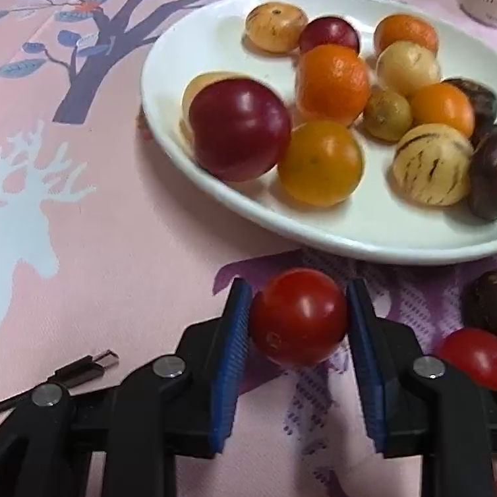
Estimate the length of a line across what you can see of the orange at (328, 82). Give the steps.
True size ≈ 3.9 cm
Edge pixels: (296, 78), (369, 89)
Apparent size = sqrt((369 - 296)^2 + (89 - 78)^2) = 74 px
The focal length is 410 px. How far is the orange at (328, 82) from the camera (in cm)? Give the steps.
Distance from the camera = focal length * true size / apparent size = 410 * 3.9 / 74 = 21.6 cm
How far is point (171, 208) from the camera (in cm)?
18.5
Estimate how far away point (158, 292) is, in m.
0.16
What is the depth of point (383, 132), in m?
0.21
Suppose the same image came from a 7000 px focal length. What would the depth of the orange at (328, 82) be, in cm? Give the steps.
Distance from the camera = focal length * true size / apparent size = 7000 * 3.9 / 74 = 368.9 cm
